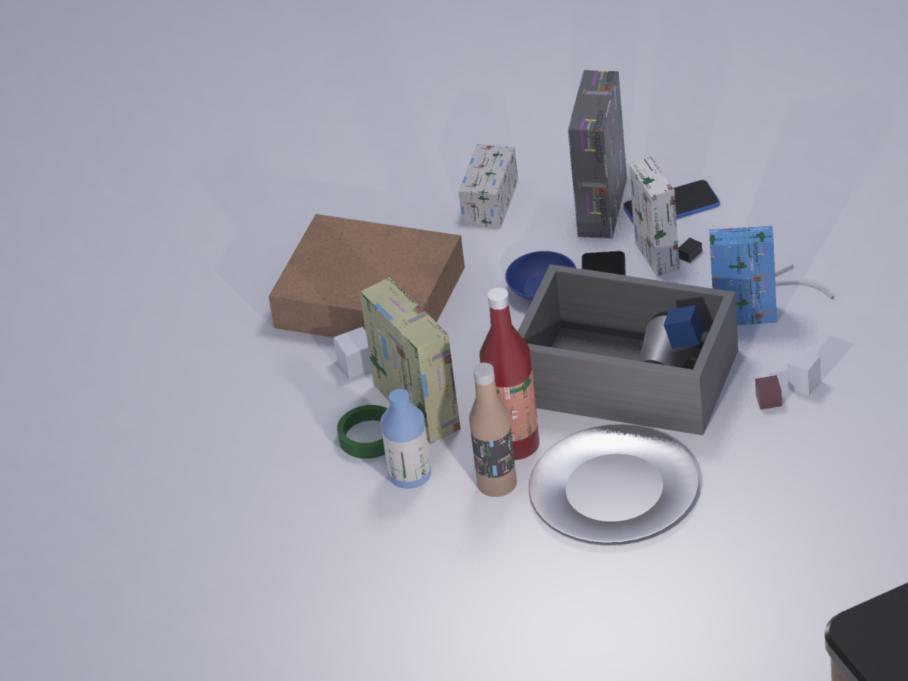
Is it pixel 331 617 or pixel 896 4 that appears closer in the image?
pixel 331 617

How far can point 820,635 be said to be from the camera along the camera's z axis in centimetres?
472.8

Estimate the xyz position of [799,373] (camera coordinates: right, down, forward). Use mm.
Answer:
(527, 50, 5084)

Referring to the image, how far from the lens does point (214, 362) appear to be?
17.374 feet

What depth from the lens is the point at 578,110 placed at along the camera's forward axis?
209.75 inches

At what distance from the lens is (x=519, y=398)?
4979 millimetres

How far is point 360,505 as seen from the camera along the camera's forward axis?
16.462 ft

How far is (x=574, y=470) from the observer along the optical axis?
5024 millimetres

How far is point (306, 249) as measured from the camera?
537.6 centimetres

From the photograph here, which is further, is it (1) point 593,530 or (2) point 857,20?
(2) point 857,20

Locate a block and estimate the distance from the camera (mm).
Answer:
(768,392), 5069 mm

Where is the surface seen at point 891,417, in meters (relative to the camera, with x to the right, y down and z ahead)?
(0.664, 0.116, 5.050)

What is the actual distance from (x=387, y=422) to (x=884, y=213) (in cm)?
97.2

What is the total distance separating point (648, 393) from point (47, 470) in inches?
36.87

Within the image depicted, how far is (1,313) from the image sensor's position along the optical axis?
543.6 cm

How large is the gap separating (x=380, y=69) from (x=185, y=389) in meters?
0.855

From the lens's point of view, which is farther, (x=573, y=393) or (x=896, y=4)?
(x=896, y=4)

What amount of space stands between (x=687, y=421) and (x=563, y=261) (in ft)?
1.428
